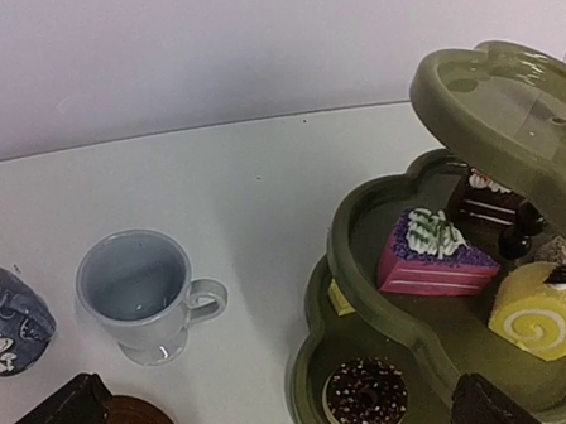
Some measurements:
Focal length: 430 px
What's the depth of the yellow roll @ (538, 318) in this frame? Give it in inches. 8.4 in
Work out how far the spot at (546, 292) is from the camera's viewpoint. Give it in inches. 8.2 in
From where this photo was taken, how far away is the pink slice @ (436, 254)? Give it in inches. 9.3 in
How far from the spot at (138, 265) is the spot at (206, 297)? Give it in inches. 2.8 in
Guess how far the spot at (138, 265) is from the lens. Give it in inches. 13.4 in
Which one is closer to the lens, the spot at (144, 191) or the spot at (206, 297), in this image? the spot at (206, 297)
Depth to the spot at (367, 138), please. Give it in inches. 23.5 in
